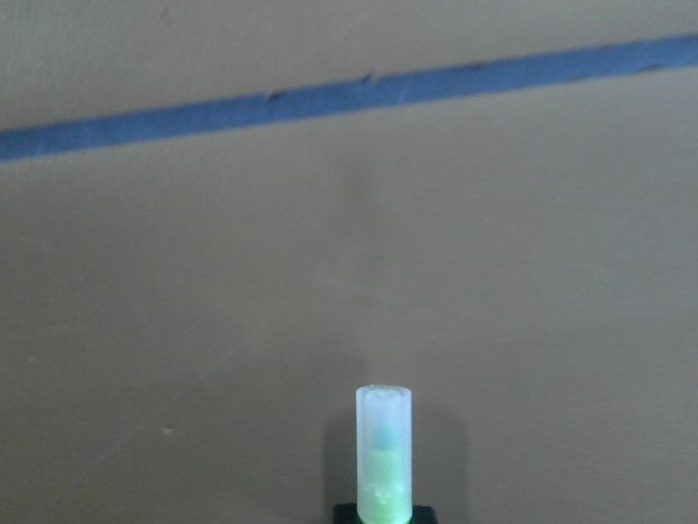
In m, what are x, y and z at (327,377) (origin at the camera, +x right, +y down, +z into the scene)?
(-0.007, 0.036, 0.163)

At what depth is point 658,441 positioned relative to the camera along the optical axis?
161 mm

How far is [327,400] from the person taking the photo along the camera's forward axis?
0.536ft

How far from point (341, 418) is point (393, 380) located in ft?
0.068

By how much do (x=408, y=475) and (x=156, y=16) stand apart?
6.40 inches

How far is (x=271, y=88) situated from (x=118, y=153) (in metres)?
0.053

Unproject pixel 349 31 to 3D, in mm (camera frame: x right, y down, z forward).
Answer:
(0, -74, 161)

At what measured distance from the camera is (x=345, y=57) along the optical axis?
0.161 metres

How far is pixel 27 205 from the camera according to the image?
16.5cm

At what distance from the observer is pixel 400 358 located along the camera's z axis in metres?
0.162

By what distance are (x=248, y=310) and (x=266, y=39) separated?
87 millimetres

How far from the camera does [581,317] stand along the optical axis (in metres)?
0.161

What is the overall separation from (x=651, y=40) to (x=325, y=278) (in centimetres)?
12.8

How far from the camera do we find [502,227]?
0.529ft

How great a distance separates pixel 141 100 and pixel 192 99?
1.7 centimetres

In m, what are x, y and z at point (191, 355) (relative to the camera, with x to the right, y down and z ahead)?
(-0.051, 0.029, 0.164)

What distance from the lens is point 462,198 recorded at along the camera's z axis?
6.35 inches

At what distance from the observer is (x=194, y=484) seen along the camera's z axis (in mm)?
165
